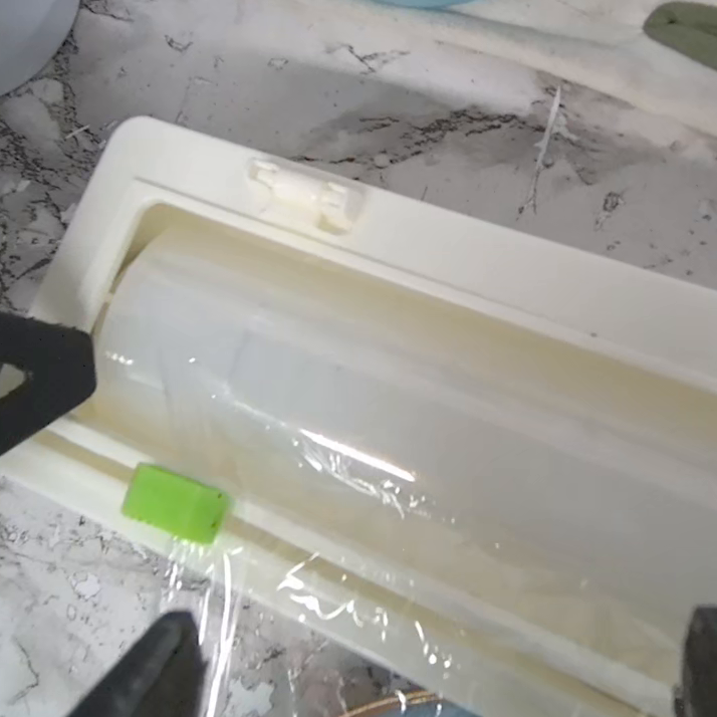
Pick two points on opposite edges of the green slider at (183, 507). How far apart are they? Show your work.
True size ~ 2.3 cm
Edges: (129, 486), (221, 523)
Apparent size = sqrt((221 - 129)**2 + (523 - 486)**2) = 99 px
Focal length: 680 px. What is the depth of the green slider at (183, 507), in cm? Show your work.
Distance from the camera = focal length * true size / apparent size = 680 * 2.3 / 99 = 15.8 cm
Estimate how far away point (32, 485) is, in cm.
16.3
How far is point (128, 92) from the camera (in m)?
0.28
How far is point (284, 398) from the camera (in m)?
0.16
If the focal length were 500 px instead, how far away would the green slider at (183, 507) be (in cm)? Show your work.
Distance from the camera = focal length * true size / apparent size = 500 * 2.3 / 99 = 11.6 cm
